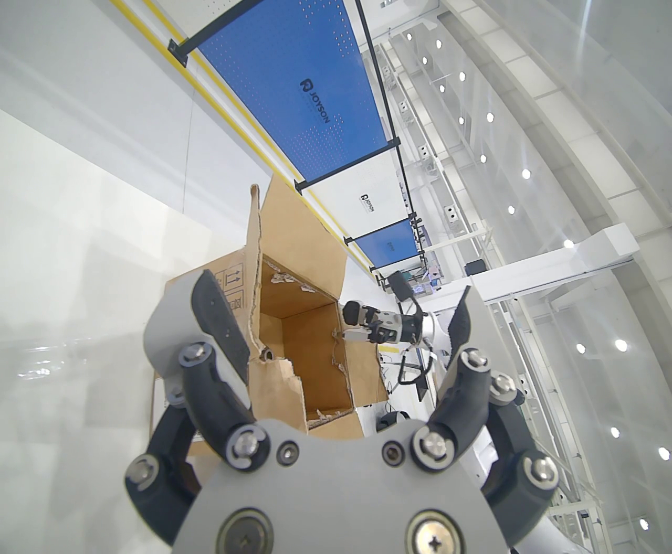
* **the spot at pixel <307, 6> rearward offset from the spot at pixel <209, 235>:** 0.88 meters
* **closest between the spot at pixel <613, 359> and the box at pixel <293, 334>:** the box at pixel <293, 334>
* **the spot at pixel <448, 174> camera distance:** 8.19 meters
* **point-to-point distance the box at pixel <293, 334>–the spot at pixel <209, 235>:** 0.29 meters
